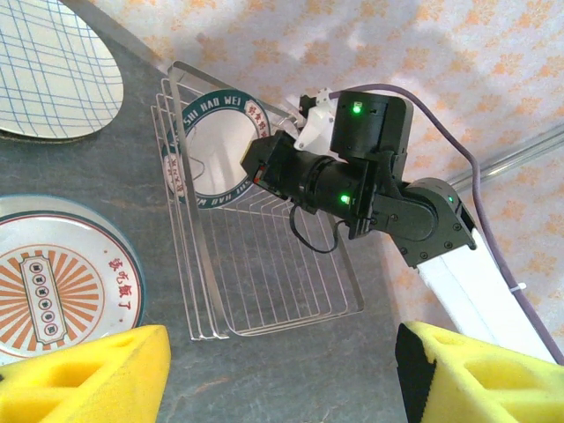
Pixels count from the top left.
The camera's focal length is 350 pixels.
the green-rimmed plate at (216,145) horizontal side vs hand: left
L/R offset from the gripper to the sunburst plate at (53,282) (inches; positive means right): -9.2
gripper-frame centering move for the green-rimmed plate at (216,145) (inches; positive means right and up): (-3.8, -2.3)
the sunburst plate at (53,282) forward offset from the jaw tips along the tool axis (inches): 8.3
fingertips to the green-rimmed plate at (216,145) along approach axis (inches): 16.4
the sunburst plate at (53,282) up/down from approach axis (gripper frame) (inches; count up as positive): -5.7
